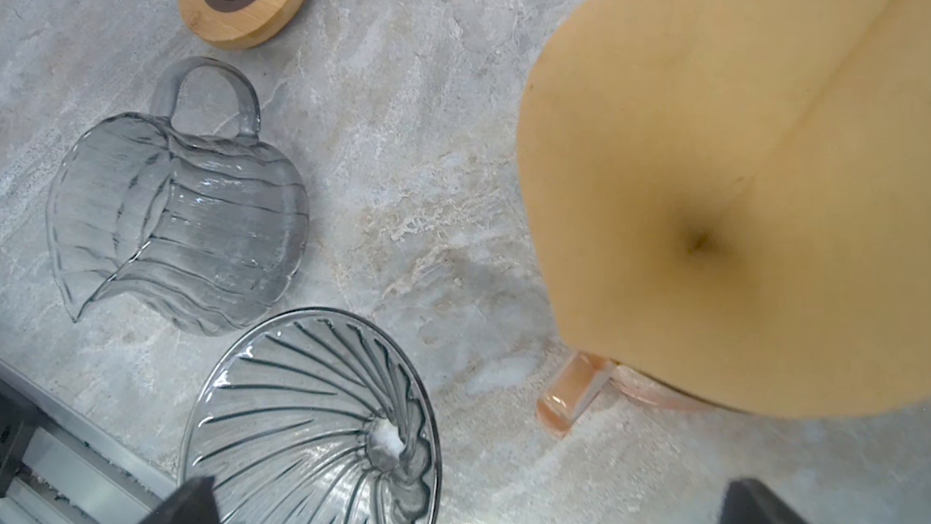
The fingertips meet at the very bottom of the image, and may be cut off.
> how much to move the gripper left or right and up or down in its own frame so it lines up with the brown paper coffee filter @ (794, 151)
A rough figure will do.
Right: 0.08 meters and up: 0.03 meters.
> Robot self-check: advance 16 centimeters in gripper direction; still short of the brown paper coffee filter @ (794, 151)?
Nope.
